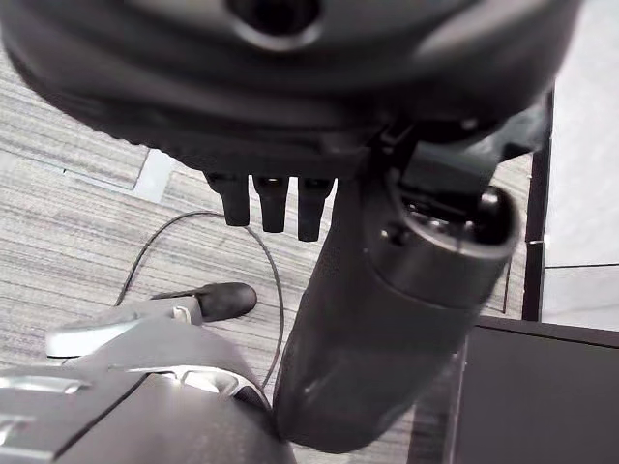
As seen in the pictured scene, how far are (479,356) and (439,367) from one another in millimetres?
452

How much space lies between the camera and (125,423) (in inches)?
3.05

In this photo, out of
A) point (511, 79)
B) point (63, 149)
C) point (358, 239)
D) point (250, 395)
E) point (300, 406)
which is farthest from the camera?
point (63, 149)

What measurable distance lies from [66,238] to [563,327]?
751mm

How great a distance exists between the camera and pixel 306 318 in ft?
0.27

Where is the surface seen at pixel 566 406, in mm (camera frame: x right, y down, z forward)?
(281, 182, 319)

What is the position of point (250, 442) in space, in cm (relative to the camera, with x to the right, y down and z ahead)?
(-1.9, 6.4, 9.3)

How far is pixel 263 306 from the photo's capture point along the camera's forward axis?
1.915ft

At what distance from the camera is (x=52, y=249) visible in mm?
499

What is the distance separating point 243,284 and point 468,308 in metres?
0.55

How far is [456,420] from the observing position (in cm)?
44.2

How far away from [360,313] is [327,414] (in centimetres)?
4.6

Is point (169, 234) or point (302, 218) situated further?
point (169, 234)

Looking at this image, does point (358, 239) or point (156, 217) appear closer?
point (358, 239)

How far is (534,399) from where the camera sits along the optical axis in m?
0.35

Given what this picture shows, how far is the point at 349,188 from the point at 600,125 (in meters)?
1.17

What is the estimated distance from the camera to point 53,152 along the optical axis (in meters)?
0.52

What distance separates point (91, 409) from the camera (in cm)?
8.0

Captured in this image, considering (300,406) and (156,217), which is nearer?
(300,406)

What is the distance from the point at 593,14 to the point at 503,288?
3.168 feet

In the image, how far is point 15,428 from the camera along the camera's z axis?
66 millimetres

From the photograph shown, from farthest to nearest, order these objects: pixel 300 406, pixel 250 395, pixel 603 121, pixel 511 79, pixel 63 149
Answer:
pixel 603 121 > pixel 63 149 > pixel 250 395 > pixel 300 406 > pixel 511 79

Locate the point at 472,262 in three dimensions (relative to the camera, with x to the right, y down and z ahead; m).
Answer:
(0.027, 0.003, 0.050)
